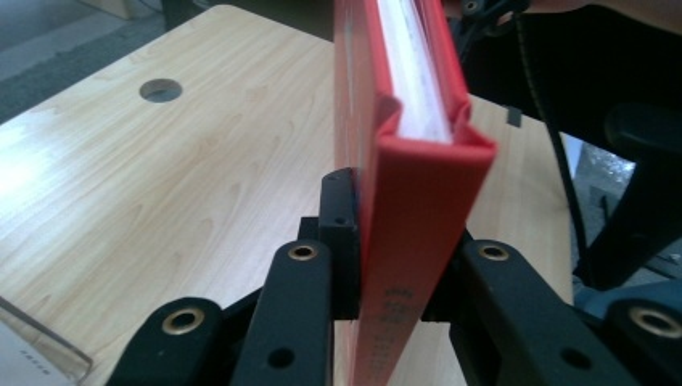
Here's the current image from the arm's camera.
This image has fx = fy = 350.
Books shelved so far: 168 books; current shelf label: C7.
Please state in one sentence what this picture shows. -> A black gripper is holding a red hardcover book upright above a light wooden table.
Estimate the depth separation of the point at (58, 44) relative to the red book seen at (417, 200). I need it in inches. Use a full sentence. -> Depth-wise, the point at (58, 44) exceeds the red book seen at (417, 200) by 54.2 inches.
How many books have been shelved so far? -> 168 books
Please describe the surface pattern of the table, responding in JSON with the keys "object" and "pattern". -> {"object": "table", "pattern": "light wood grain"}
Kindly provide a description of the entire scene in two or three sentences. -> A red hardcover book is held between the black jaws of a gripper in the foreground. Behind it is a light wood-grain tabletop with a round hole in it, and a clear-edged object with a white surface is partly visible at the lower left. Dark objects and a cable can be seen on the right.
